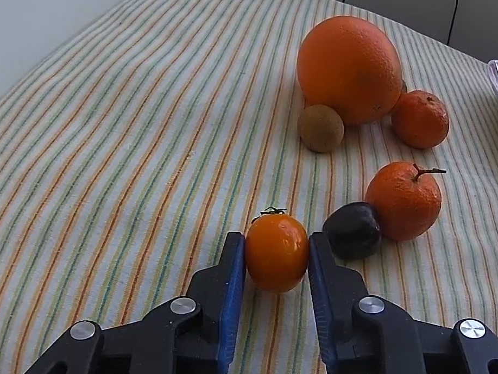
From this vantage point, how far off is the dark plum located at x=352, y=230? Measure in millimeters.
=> 135 mm.
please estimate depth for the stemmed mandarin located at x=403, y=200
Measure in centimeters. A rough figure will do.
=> 14 cm.
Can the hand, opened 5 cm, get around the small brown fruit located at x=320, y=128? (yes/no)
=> Yes.
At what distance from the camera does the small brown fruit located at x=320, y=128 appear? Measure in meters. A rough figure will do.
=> 0.18 m.
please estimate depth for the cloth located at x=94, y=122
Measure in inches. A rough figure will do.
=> 6 in.
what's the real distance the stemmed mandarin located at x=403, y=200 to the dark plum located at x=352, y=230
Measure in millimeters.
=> 27 mm.
